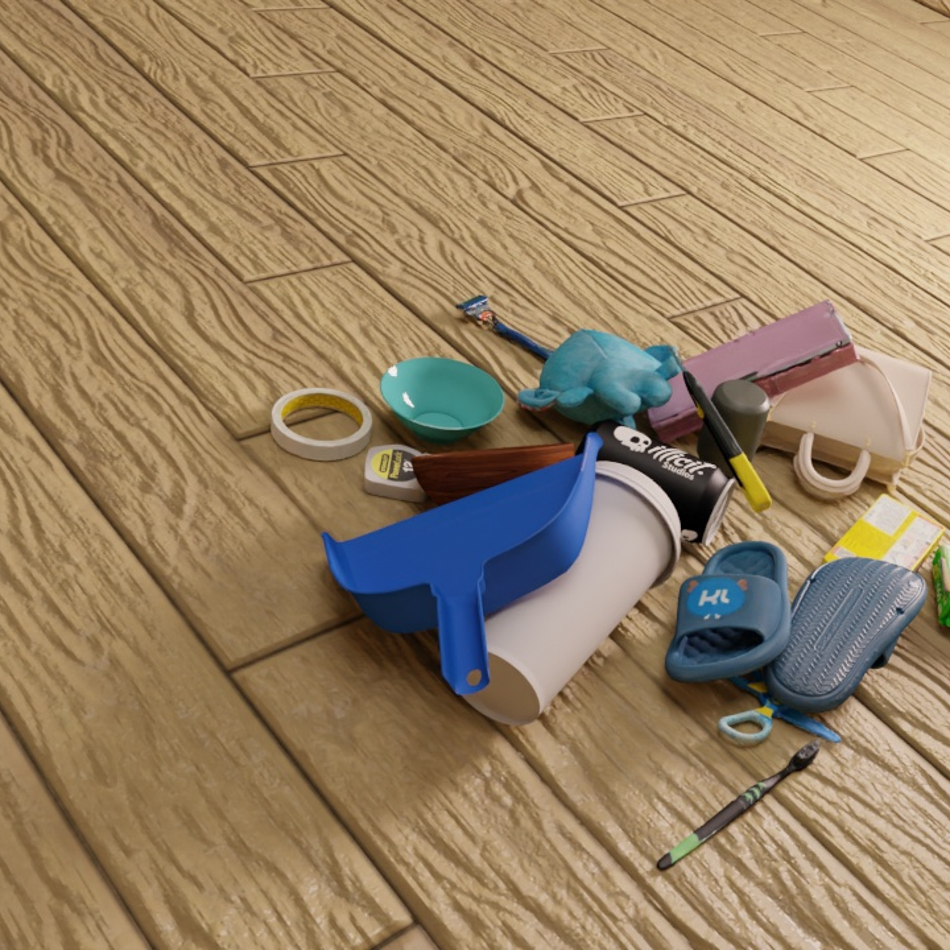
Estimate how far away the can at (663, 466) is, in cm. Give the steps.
Opposite edges: (591, 428), (730, 494)
Physical span ≈ 14.8 cm
Span in pixels = sqrt((730 - 591)^2 + (494 - 428)^2) = 154 px
Focal length ≈ 1210 px
Distance = focal length * physical span / span in pixels = 1210 * 14.8 / 154 = 116.3 cm
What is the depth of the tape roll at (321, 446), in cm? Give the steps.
Opposite edges: (271, 423), (373, 423)
Physical span ≈ 9.9 cm
Span in pixels = 373 - 271 = 102 px
Distance = focal length * physical span / span in pixels = 1210 * 9.9 / 102 = 117.4 cm
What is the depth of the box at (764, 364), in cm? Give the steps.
Opposite edges: (644, 415), (845, 326)
Physical span ≈ 23.5 cm
Span in pixels = sqrt((845 - 644)^2 + (415 - 326)^2) = 220 px
Distance = focal length * physical span / span in pixels = 1210 * 23.5 / 220 = 129.2 cm
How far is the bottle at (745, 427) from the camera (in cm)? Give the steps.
Opposite edges: (747, 379), (725, 474)
Physical span ≈ 9.9 cm
Span in pixels = sqrt((747 - 725)^2 + (474 - 379)^2) = 98 px
Distance = focal length * physical span / span in pixels = 1210 * 9.9 / 98 = 122.2 cm
